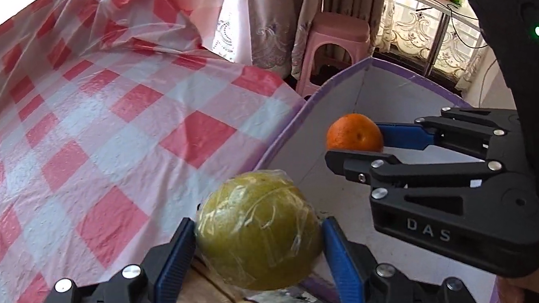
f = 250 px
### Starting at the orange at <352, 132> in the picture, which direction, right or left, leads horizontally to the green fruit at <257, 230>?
left

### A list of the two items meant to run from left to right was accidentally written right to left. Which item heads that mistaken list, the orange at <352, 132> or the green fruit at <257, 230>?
the orange

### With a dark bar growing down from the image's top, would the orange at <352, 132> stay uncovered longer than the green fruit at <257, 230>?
no

